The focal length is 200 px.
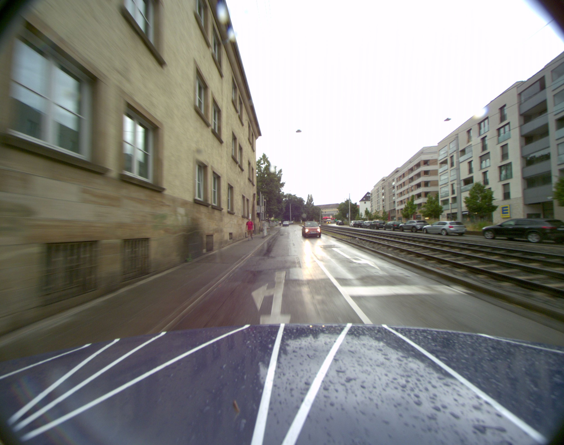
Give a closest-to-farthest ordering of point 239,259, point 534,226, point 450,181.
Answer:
point 239,259 < point 534,226 < point 450,181

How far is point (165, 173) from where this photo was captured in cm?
601

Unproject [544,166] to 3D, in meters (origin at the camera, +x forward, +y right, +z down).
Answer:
(23.58, 31.16, -6.86)

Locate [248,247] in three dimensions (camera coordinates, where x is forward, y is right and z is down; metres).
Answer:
(12.00, -2.08, 1.39)

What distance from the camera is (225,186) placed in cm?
1174

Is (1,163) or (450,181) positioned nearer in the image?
(1,163)

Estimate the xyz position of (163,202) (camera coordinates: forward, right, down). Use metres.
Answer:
(5.89, -3.57, -0.65)

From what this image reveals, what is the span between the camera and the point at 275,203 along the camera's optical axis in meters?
39.5

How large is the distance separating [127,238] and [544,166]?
40295 millimetres

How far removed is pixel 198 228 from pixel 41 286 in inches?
204

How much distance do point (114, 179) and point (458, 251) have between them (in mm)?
11990

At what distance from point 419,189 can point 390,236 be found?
52056mm

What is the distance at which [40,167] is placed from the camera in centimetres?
297

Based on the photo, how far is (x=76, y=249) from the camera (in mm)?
3463

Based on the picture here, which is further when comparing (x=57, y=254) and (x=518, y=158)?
(x=518, y=158)

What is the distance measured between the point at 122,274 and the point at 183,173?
3927 mm

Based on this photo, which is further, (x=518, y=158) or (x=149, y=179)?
(x=518, y=158)

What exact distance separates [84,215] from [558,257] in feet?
47.4

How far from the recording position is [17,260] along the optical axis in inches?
107

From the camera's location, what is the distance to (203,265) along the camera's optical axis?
24.0 feet

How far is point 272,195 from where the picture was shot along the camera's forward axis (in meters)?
39.6

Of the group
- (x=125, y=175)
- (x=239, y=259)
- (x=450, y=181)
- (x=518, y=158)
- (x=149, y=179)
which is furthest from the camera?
(x=450, y=181)

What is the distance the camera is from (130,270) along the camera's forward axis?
192 inches
